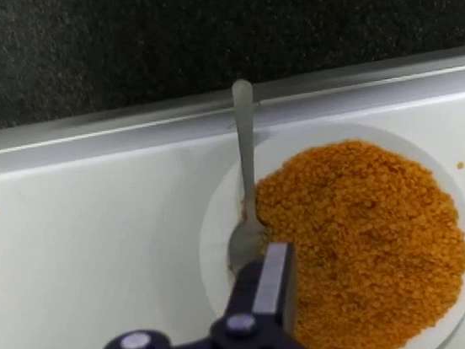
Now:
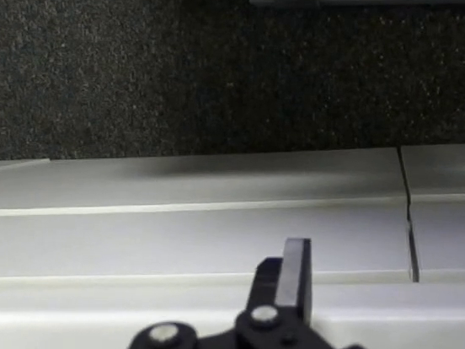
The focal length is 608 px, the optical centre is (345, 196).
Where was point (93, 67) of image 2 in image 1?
[15, 42]
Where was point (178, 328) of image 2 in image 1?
on the gripper
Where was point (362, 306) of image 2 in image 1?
[193, 141]
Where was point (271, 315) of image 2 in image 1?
on the gripper
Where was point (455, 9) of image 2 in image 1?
out of view
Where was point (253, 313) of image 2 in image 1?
on the gripper
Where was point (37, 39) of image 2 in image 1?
out of view
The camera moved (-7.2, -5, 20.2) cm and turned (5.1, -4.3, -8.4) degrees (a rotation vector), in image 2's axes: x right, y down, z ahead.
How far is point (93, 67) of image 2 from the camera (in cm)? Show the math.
Match in image 1: (15, 42)
Lens distortion: small
Without the rotation = (15, 42) rotated by (-5.1, 4.3, 8.4) degrees = (98, 62)
Shift in x = 98 - 93 = 5 px, too small to triangulate
Depth ≈ 107.9 cm
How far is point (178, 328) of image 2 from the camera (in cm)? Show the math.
Match in image 1: it moves with the camera, so can't triangulate
Depth ≈ 11.0 cm
